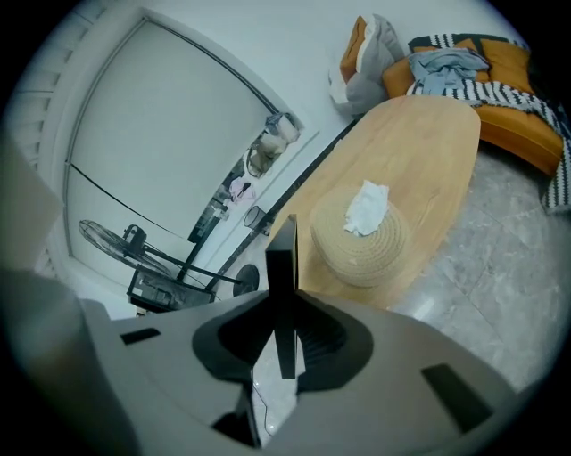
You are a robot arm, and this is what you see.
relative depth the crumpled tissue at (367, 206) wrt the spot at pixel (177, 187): -0.92 m
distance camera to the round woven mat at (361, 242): 0.21 m
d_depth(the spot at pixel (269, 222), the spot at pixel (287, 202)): 0.84 m
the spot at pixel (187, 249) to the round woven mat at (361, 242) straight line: 1.89 m
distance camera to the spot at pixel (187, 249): 1.49 m
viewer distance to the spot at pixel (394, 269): 0.18 m
